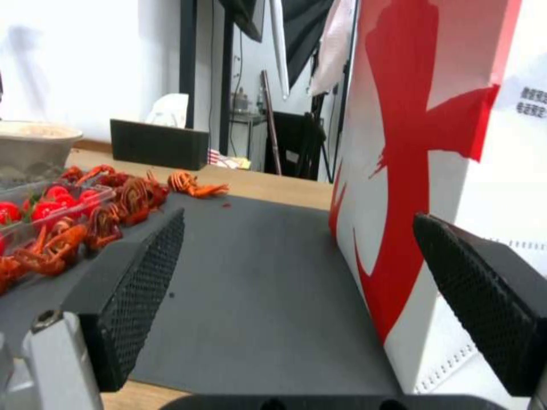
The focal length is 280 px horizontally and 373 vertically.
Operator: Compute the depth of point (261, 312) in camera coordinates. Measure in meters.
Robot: about 0.264 m
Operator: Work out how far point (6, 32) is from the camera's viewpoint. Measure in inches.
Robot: about 31.1 in
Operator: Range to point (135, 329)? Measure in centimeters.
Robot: about 8.2 cm
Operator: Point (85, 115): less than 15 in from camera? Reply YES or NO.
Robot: NO
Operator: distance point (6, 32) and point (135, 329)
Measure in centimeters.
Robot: about 109.7 cm
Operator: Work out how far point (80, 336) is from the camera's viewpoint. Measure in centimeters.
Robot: about 6.6 cm
